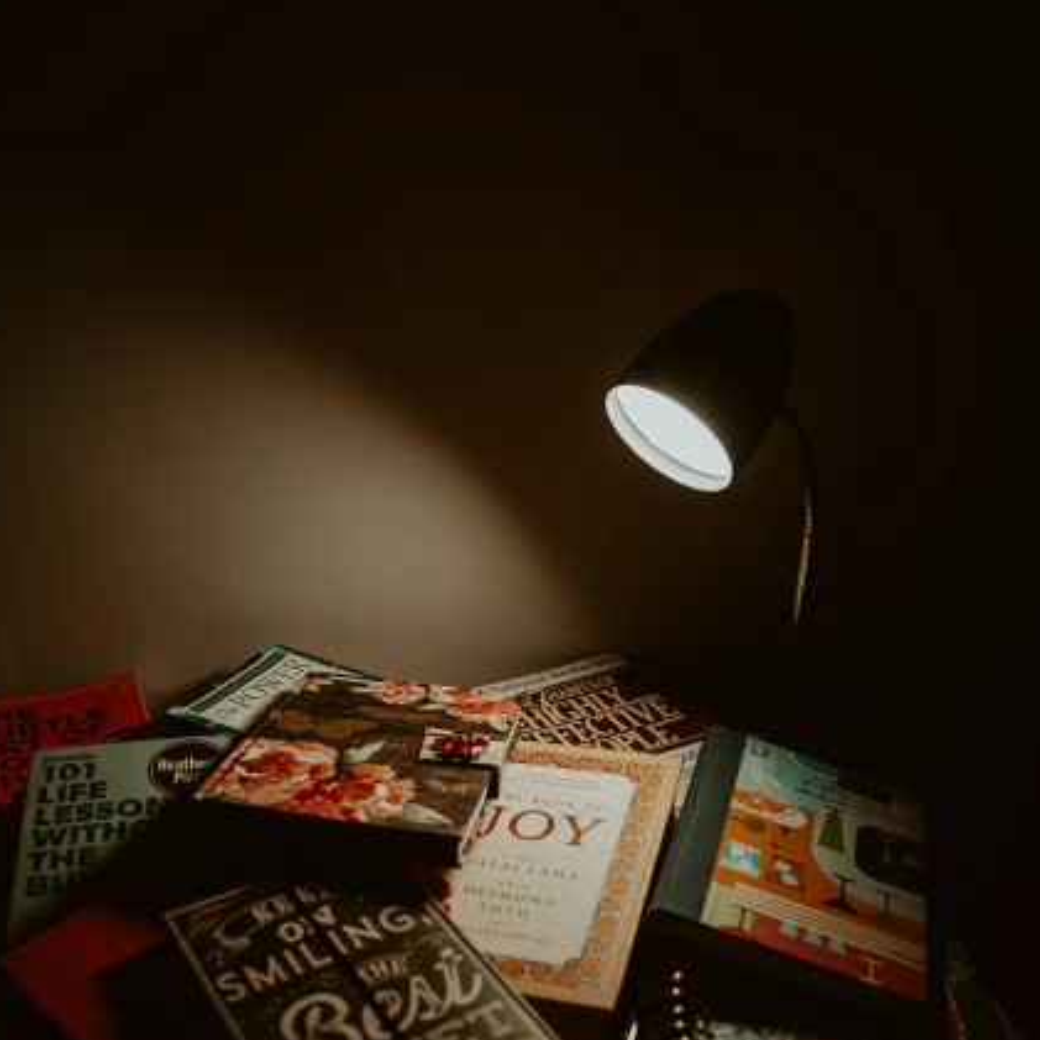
Question: Q: distance between the desk lamp at [717, 398] and the teal book cover at [92, 816]?
Answer: 18.6in

Question: The book with roses at [364, 769] length?
Answer: 7.9in

